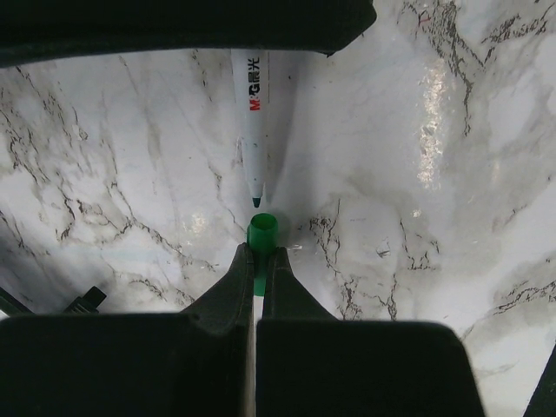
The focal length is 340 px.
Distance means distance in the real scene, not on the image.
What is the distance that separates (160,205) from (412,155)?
0.110 meters

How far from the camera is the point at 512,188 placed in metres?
0.131

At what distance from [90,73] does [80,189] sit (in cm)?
5.5

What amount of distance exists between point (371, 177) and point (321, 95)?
0.038 metres

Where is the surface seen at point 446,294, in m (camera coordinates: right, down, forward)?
(0.078, 0.038, 0.158)

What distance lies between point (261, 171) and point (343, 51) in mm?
50

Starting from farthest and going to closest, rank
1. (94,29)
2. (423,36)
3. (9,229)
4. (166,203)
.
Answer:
(9,229) > (166,203) > (423,36) > (94,29)

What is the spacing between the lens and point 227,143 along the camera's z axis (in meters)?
0.137

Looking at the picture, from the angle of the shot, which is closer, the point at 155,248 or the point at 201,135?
the point at 201,135

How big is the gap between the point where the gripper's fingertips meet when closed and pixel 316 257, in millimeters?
25

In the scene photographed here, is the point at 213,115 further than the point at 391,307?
No

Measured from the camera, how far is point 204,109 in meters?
0.132

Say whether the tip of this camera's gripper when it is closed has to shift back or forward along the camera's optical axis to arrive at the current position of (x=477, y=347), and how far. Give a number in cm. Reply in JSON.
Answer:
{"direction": "forward", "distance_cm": 2.2}

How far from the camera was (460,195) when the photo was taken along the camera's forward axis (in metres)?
0.135

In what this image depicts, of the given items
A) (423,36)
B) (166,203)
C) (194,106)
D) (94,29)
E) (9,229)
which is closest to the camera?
(94,29)

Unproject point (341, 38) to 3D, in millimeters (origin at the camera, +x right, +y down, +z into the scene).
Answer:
(15, -42, 82)

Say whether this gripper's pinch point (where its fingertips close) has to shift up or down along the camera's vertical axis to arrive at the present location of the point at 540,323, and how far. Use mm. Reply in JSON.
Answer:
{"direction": "down", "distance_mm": 34}

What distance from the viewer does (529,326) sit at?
161 mm

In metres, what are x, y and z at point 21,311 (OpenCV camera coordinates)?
(-0.123, 0.047, 0.160)

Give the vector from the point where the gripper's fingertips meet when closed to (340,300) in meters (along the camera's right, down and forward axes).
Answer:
(0.036, 0.025, 0.019)

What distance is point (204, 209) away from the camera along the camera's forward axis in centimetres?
15.4

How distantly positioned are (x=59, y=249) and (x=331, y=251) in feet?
0.464

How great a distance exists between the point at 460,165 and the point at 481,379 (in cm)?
12.7

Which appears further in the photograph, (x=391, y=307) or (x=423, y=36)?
(x=391, y=307)

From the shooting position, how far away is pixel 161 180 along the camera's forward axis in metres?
0.149

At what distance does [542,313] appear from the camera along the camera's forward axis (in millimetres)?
156

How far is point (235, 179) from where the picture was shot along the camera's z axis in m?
0.144
